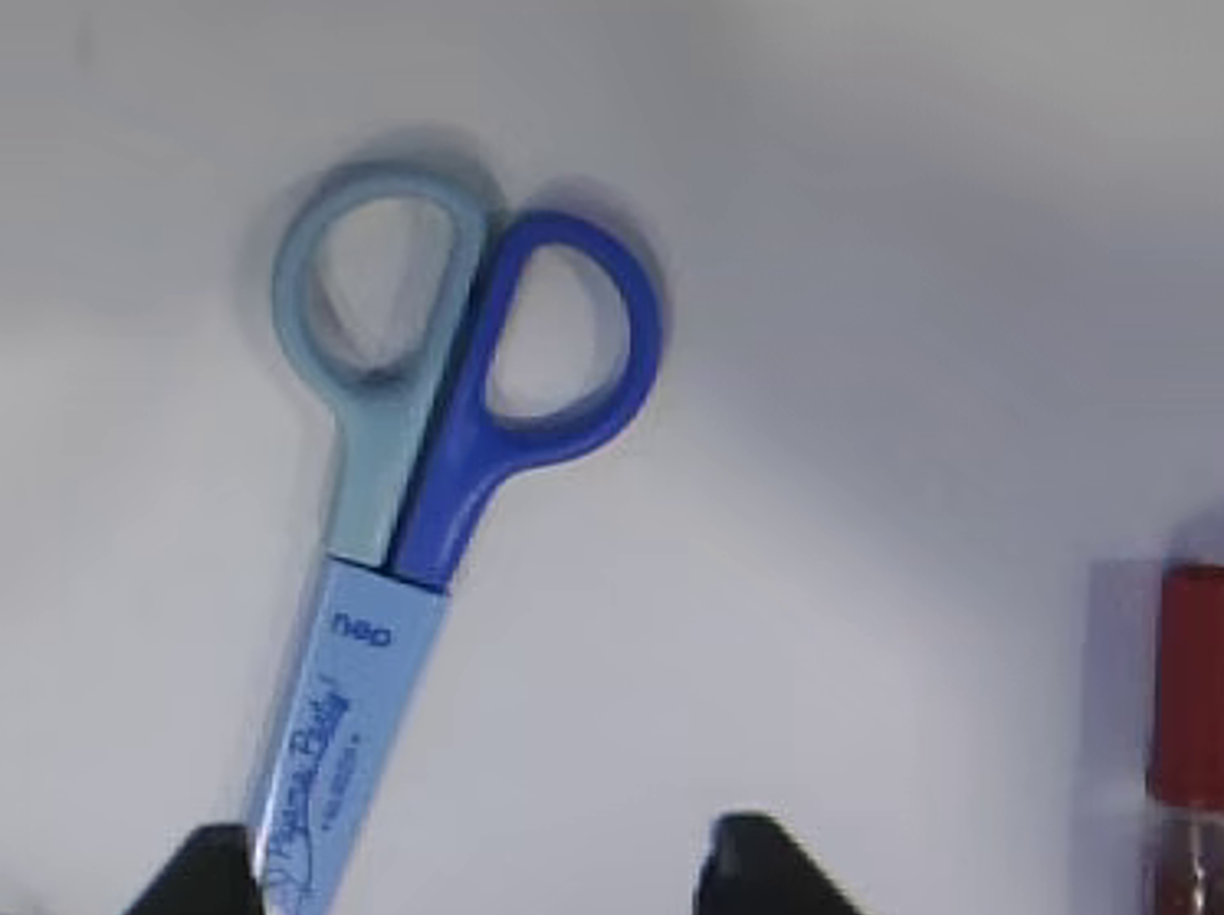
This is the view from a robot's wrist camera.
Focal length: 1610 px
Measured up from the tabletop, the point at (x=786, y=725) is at 0 cm.
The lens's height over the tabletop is 22 cm.
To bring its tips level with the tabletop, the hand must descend 11 cm.
